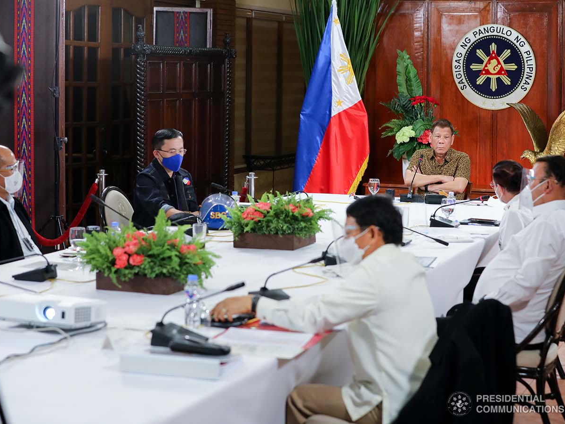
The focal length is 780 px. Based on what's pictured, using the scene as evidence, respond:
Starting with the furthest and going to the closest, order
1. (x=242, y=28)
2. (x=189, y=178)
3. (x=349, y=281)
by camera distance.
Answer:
(x=242, y=28) → (x=189, y=178) → (x=349, y=281)

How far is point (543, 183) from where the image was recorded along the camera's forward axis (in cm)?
345

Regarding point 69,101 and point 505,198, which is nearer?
point 505,198

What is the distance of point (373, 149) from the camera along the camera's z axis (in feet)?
25.8

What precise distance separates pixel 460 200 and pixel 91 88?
3.34 metres

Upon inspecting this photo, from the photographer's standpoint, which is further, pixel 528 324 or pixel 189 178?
pixel 189 178

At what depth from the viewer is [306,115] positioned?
24.1ft

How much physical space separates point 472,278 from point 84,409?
3.21 meters

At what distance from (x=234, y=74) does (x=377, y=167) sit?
199 centimetres

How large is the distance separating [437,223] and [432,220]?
4 cm

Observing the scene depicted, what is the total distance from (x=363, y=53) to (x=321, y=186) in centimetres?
137

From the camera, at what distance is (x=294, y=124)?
10.2 meters

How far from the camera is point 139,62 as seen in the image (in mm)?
6689

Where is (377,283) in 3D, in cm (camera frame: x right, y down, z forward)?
(27, 20, 220)

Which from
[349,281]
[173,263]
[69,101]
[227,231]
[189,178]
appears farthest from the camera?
[69,101]

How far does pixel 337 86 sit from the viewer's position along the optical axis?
722cm

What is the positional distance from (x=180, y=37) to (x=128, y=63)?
55 cm

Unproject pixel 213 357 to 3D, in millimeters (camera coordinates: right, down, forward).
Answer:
(-177, 376, 2031)

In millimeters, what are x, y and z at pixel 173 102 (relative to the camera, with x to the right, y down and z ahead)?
(-983, -983, 7086)

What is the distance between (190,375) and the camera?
197 centimetres

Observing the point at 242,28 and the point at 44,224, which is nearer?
the point at 44,224

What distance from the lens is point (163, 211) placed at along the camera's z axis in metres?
2.98

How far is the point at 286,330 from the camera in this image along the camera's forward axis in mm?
2379
